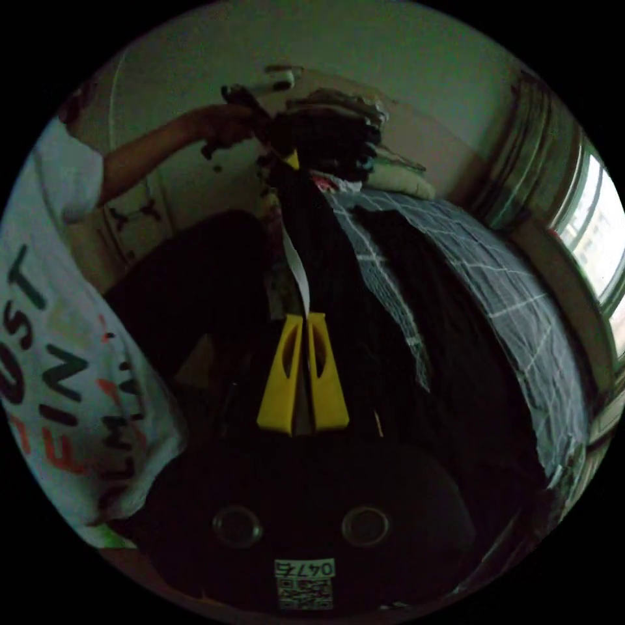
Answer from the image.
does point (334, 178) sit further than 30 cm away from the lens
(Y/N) Y
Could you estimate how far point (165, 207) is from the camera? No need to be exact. 102 cm
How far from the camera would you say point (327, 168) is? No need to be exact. 59 cm
